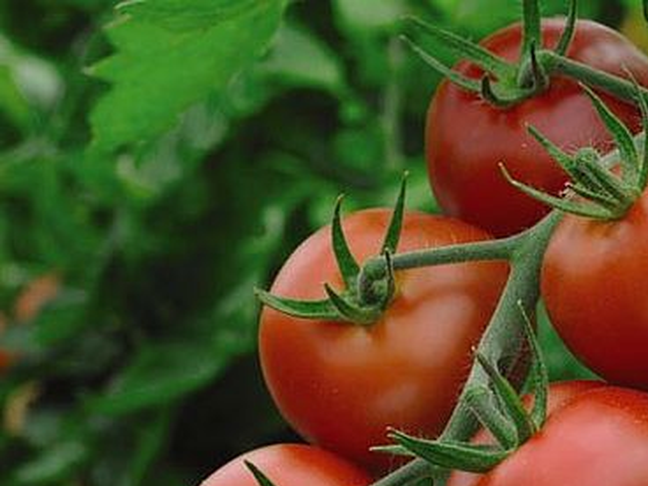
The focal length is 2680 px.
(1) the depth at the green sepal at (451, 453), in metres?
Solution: About 0.598 metres
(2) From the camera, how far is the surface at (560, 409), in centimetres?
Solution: About 61.9 centimetres
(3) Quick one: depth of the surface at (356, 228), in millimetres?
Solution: About 669 millimetres
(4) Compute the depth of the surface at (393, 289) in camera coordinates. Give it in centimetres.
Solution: About 64.5 centimetres
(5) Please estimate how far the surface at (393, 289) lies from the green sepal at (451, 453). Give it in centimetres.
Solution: About 6.3 centimetres
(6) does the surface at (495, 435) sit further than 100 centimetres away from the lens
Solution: No
